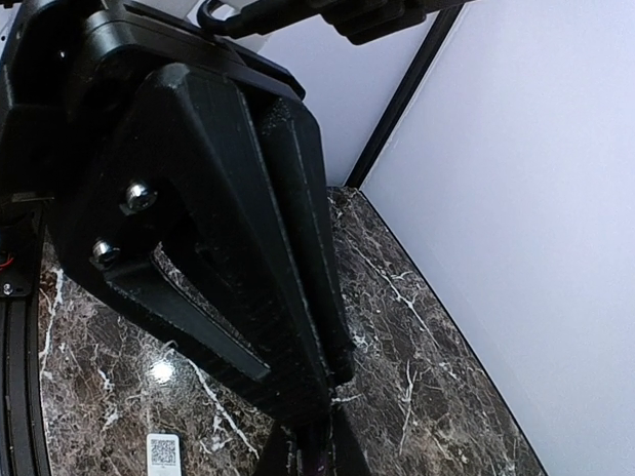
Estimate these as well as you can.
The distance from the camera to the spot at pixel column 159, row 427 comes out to 32.6 centimetres.
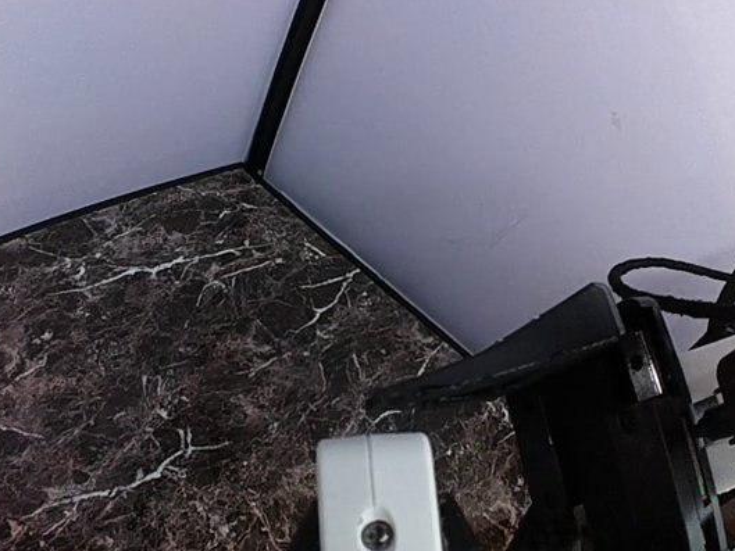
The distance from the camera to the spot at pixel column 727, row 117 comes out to 43.5 centimetres.
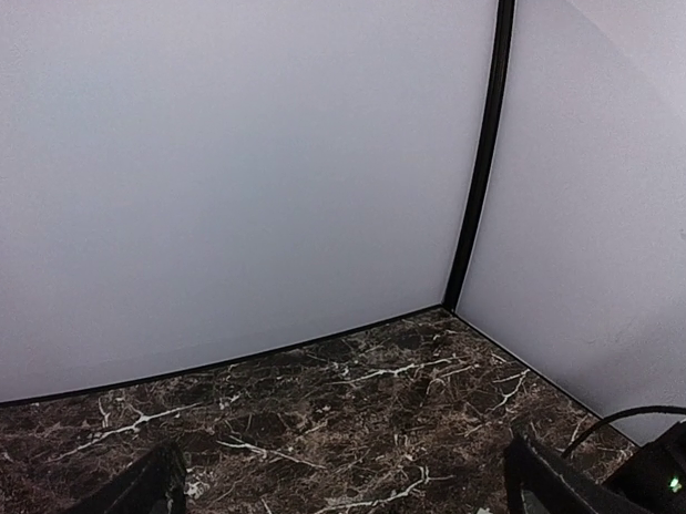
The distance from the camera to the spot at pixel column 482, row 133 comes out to 85.6 centimetres.
